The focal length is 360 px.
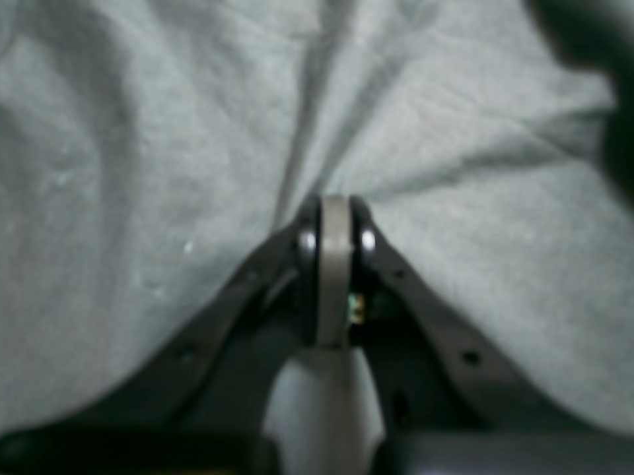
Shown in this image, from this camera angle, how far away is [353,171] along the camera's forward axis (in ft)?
0.466

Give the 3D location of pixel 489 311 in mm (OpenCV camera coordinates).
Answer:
(66, 28, 136)

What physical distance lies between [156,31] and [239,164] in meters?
0.062

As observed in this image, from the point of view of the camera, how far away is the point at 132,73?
0.140m

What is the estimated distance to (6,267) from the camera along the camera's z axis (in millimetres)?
137

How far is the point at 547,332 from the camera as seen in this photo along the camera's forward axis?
135 mm

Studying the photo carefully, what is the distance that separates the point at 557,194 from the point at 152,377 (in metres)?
0.158

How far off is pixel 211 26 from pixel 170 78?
0.027 m

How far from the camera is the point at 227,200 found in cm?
14.1

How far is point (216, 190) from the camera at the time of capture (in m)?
0.141

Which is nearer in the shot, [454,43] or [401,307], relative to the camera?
[401,307]

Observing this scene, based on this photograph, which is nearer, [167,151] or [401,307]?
[401,307]

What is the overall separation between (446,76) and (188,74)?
0.105 m

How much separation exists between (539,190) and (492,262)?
0.037 meters

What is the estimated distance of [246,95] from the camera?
0.480ft

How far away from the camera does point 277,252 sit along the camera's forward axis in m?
0.094

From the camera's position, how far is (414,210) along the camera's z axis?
0.472 ft

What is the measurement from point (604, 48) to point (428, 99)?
8.2 cm

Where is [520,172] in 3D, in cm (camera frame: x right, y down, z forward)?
(8.4, -2.7, 14.6)

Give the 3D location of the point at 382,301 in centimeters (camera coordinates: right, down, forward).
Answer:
(1.6, 1.5, 8.5)

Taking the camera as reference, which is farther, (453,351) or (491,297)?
(491,297)
